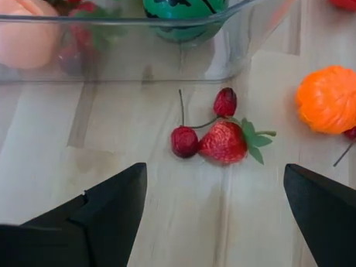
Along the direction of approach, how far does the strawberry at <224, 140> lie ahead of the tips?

Roughly 0.062 meters.

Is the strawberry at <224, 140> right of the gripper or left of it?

Right.

